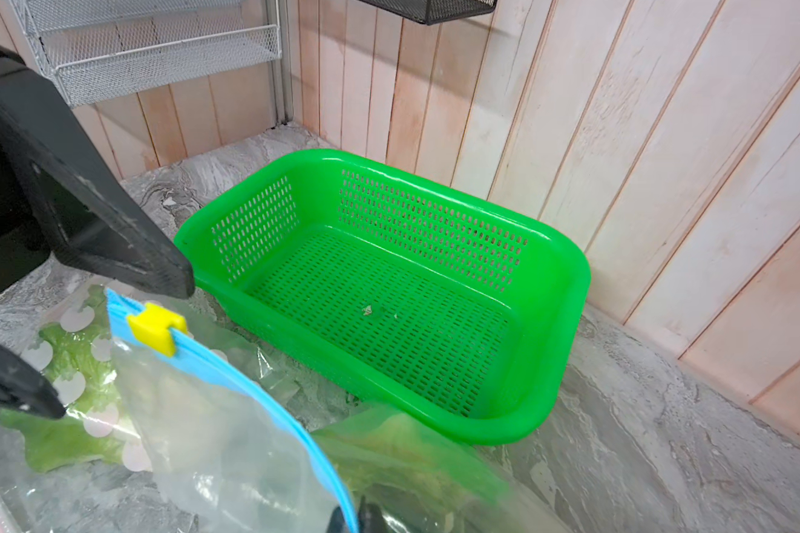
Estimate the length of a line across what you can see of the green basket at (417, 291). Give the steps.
Actual span: about 37.7 cm
Edges: (197, 213), (567, 358)
Span in pixels = sqrt((567 - 197)^2 + (358 - 213)^2) = 397 px
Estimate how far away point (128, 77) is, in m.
0.577
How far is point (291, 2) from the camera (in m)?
0.725
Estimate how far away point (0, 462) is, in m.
0.349
